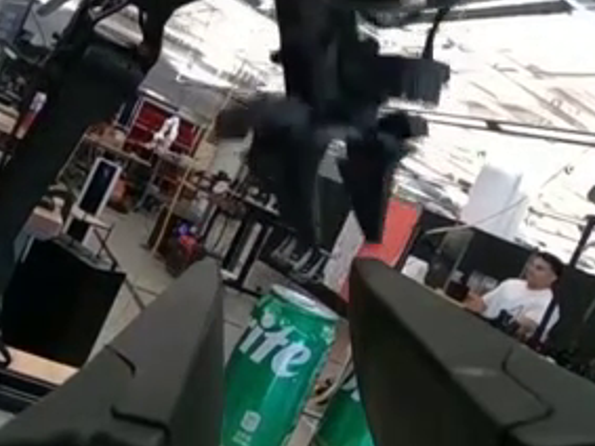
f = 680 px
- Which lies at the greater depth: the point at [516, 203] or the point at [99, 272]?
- The point at [516, 203], I'd say.
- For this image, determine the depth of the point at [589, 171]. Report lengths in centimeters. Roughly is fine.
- I'd estimate 541 cm.
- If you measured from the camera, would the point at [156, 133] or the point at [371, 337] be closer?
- The point at [371, 337] is in front.
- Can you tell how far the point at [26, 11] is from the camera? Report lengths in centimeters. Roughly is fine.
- I'd estimate 481 cm.
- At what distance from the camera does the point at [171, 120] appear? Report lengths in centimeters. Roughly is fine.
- 512 cm, roughly.
